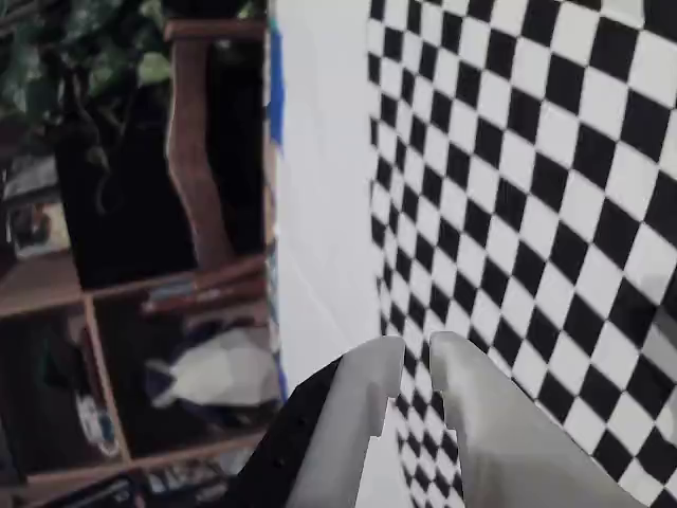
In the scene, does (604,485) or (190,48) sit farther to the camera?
(190,48)

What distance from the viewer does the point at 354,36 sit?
0.349 metres

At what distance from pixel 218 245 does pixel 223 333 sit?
1.984ft

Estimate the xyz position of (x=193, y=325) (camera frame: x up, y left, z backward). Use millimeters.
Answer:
(-178, 440, -1294)

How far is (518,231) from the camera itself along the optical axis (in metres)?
0.240

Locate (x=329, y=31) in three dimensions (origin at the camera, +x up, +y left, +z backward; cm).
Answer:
(15.4, 3.6, -38.4)

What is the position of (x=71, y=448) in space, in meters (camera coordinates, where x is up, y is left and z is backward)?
(-0.495, 0.771, -1.165)

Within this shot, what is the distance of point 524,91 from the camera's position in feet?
0.712

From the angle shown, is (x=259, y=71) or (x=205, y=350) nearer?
(x=259, y=71)

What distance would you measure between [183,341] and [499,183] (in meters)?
1.171

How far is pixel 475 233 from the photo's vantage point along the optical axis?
27.0 cm

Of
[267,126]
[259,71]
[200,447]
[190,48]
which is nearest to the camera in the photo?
[267,126]

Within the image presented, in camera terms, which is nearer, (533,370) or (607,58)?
(607,58)

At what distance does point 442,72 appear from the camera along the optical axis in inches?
10.57

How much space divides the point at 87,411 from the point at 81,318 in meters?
0.230

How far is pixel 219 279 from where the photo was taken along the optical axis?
2.461ft

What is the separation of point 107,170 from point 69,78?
210 mm

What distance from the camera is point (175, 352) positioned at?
1262 mm

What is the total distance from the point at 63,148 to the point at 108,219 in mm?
193

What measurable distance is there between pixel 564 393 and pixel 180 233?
1.036 meters

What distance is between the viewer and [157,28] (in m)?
0.810

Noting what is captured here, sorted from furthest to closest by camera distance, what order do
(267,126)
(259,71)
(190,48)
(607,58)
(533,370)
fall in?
(259,71), (190,48), (267,126), (533,370), (607,58)

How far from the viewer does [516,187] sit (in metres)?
0.236
